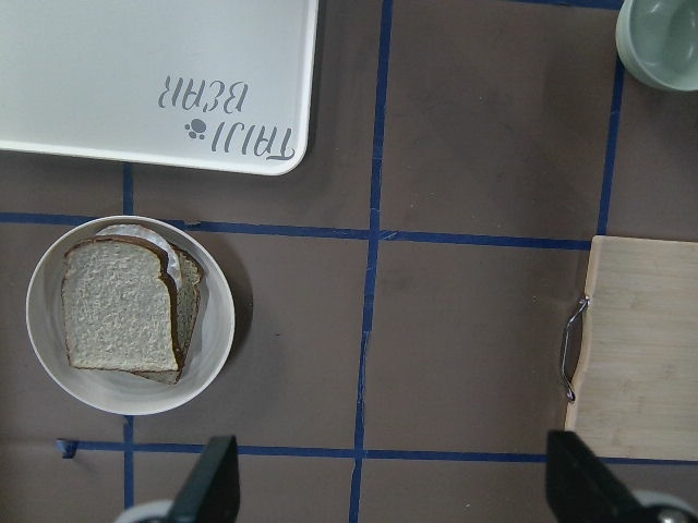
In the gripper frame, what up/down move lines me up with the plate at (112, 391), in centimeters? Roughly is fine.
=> 11 centimeters down.
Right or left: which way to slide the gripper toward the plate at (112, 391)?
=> Left.
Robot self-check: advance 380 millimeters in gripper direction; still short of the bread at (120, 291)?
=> Nope.
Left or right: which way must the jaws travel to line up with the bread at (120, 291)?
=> Left.
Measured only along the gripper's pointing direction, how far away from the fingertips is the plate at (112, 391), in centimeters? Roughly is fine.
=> About 34 centimeters.
